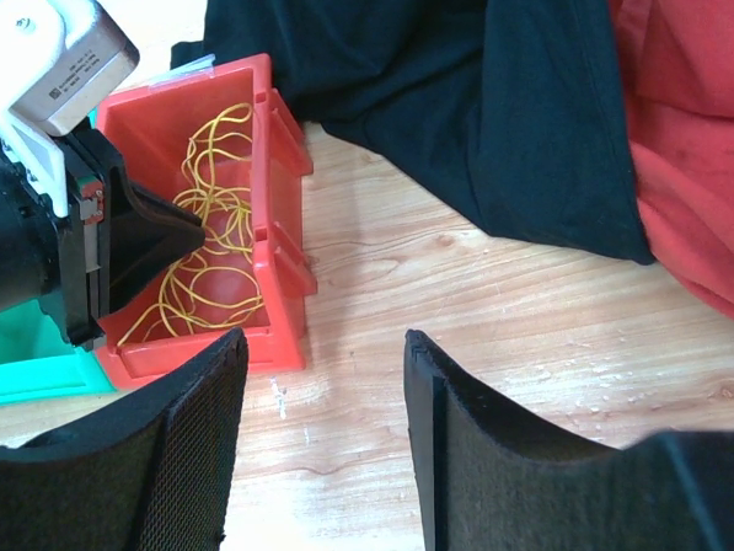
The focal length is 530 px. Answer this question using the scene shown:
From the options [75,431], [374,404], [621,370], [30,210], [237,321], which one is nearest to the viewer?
[75,431]

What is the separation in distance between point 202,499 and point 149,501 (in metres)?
0.028

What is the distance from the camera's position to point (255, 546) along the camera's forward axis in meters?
0.284

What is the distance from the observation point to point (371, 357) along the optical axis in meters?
0.307

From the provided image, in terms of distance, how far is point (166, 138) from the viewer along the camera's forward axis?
352mm

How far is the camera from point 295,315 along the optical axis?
0.296m

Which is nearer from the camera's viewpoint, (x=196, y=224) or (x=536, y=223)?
(x=536, y=223)

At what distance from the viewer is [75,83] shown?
169mm

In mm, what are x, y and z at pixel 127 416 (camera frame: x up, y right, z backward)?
(-23, -38, -83)

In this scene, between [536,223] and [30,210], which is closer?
[30,210]

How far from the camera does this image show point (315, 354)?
316 millimetres

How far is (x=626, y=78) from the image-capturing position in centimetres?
28.8

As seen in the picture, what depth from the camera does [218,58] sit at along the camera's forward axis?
34.1cm

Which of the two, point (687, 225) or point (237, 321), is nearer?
point (687, 225)

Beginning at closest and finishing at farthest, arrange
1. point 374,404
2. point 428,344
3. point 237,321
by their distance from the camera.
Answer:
1. point 428,344
2. point 374,404
3. point 237,321

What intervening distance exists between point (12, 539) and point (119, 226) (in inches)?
8.58

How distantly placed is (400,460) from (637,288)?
0.155 m

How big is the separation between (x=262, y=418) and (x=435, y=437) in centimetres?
23.5

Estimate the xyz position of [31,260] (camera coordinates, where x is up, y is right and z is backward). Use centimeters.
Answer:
(0.6, -13.6, -20.8)

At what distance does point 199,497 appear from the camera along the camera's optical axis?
0.317 feet

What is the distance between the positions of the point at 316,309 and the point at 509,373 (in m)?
0.120

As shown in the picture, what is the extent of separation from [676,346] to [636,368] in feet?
0.074

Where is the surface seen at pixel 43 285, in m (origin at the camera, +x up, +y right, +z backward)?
(-0.005, -0.139, -0.221)
